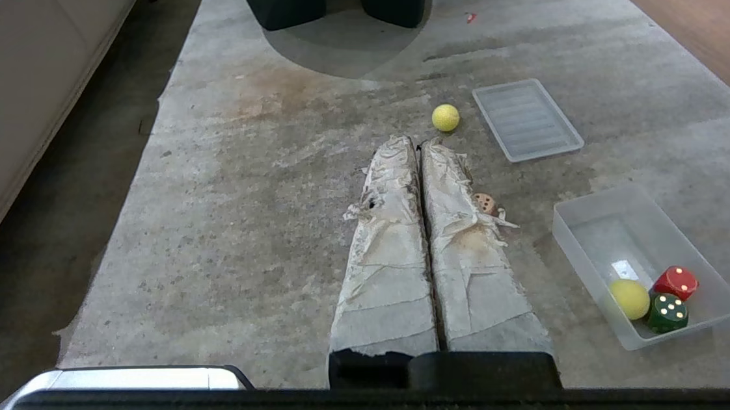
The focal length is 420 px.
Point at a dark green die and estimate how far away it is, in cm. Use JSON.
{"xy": [669, 311], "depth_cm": 64.4}
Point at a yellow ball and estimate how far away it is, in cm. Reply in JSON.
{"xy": [628, 292], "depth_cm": 66.8}
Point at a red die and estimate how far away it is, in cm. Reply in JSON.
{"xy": [678, 282], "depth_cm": 67.3}
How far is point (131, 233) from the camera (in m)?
0.93
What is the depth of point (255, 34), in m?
1.46
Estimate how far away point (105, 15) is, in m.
1.22
